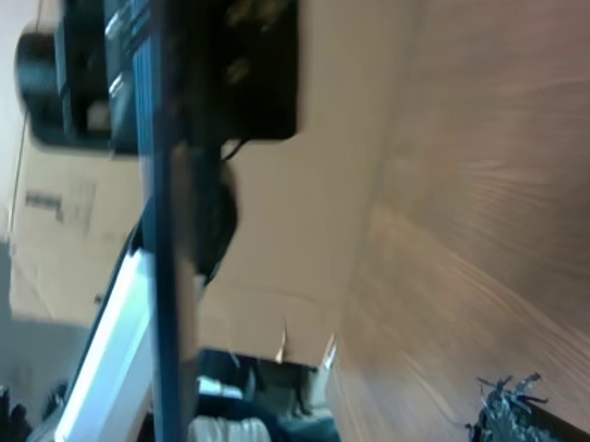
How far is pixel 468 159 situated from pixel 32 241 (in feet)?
2.35

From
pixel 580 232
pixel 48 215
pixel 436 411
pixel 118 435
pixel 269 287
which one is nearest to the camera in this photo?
pixel 118 435

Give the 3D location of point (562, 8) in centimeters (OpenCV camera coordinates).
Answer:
(26.9, -21.5, 52.3)

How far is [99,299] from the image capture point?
859mm

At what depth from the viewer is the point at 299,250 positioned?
93.7cm

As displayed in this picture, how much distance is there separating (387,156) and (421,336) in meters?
0.37

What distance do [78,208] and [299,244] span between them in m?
0.41

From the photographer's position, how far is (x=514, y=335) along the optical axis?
48.1 cm

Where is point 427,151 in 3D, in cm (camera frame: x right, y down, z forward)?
(19.6, -10.3, 74.9)

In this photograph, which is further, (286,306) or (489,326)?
(286,306)

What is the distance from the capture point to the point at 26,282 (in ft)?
2.73

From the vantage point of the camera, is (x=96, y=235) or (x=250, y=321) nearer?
(x=96, y=235)

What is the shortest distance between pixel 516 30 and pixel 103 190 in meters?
0.66

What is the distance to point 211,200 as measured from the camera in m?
0.28

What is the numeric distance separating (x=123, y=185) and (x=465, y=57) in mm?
574

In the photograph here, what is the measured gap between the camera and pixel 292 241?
36.67 inches

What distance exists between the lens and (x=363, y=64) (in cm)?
88.7

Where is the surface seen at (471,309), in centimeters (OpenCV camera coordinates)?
(19.3, 9.9, 55.5)

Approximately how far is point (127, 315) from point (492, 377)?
370mm

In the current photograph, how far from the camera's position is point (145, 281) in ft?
1.00

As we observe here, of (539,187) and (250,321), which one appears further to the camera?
(250,321)

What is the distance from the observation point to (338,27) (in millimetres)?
865

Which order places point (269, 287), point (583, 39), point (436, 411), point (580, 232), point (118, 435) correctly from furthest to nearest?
point (269, 287) → point (436, 411) → point (583, 39) → point (580, 232) → point (118, 435)
